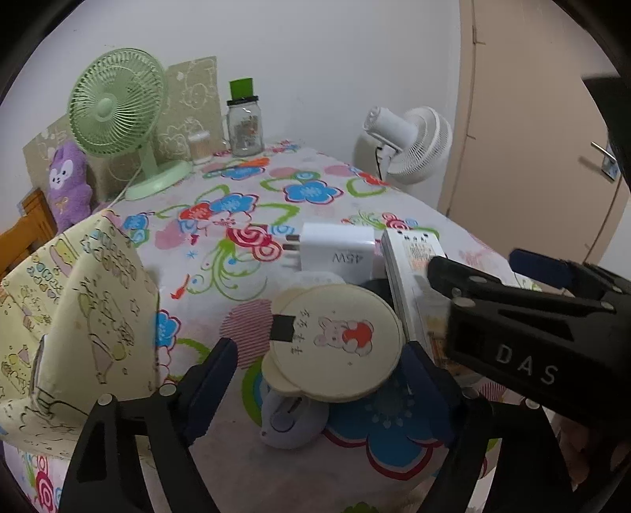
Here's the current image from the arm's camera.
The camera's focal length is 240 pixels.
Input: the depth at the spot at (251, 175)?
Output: 15.5 inches
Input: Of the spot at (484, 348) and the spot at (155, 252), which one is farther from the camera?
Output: the spot at (155, 252)
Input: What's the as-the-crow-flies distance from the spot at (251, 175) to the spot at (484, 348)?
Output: 16.7 inches
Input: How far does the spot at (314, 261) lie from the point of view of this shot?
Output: 7.3 inches
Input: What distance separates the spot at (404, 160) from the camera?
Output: 25.7 inches
